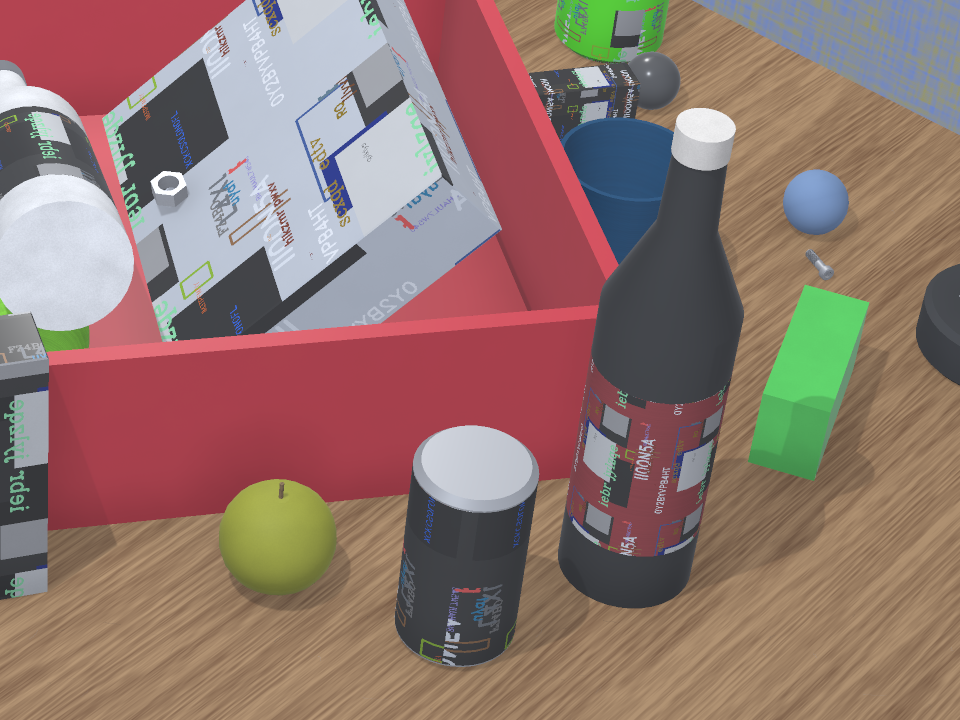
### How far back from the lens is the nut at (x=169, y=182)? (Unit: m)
1.69 m

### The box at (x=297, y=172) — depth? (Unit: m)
1.63 m

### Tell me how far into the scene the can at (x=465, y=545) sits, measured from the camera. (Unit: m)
1.45 m

